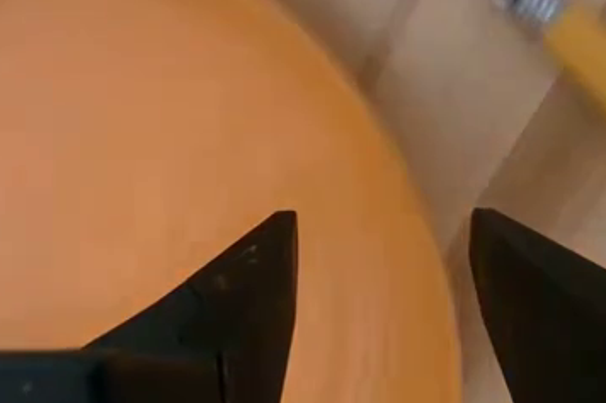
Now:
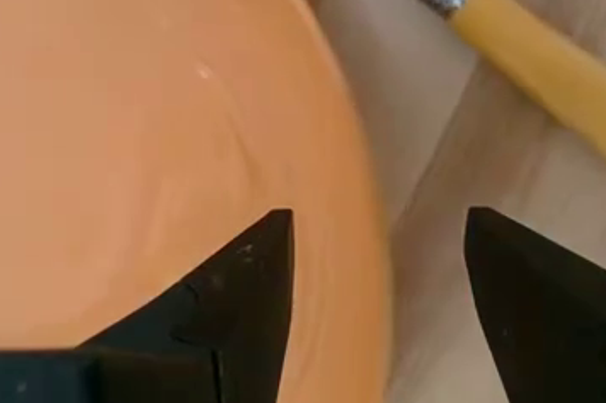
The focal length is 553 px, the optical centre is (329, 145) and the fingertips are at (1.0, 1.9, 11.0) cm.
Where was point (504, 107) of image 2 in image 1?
[577, 125]
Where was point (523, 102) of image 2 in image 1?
[596, 121]
